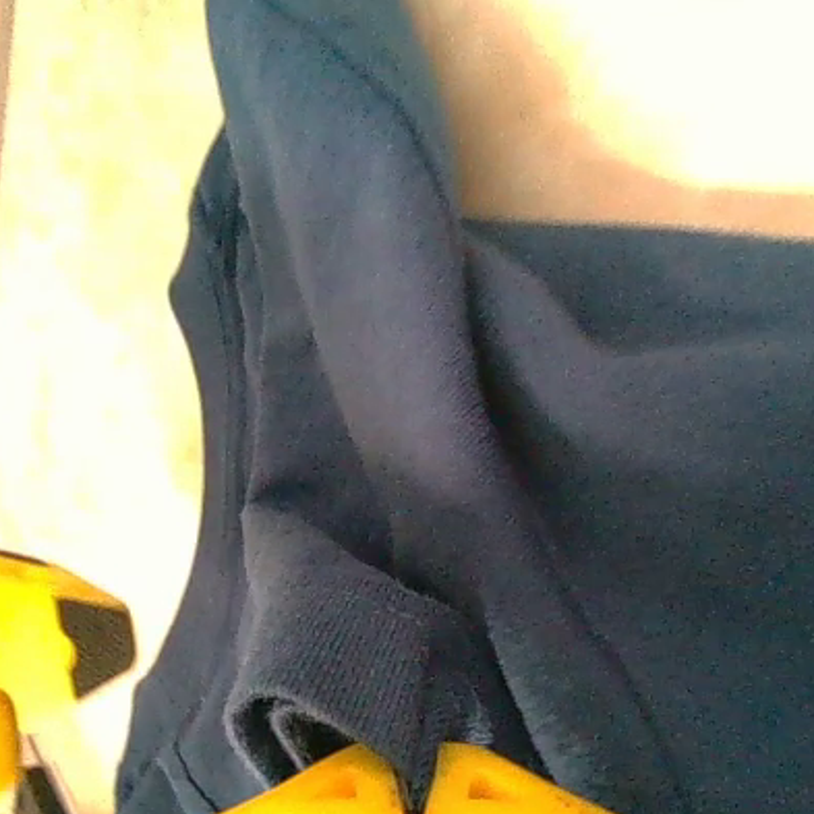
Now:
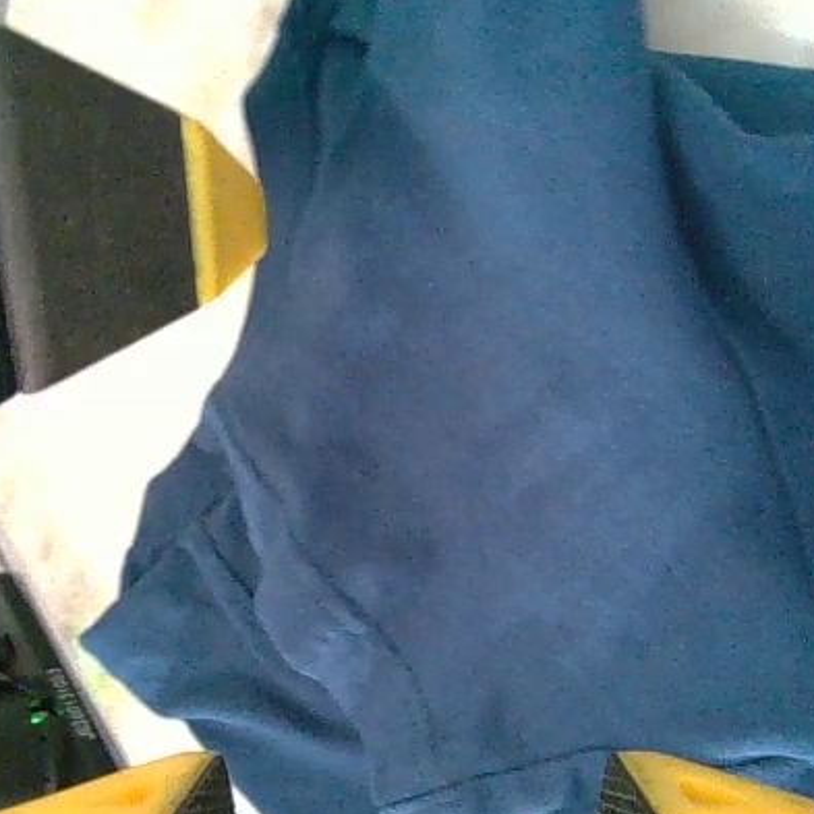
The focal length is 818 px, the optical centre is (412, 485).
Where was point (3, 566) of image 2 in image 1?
[37, 759]
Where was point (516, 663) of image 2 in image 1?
out of view
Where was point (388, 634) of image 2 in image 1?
out of view
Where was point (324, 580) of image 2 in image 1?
out of view
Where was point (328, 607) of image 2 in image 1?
out of view
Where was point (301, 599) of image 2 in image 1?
out of view
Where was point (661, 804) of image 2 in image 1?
on the gripper
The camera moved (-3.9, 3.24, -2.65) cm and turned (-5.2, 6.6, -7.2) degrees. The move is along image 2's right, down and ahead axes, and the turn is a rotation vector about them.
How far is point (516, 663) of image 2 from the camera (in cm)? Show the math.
Match in image 1: out of view, so can't triangulate
Depth by eye ≈ 19.2 cm
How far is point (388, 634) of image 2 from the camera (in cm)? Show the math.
Match in image 1: out of view, so can't triangulate
Depth by eye ≈ 22.2 cm
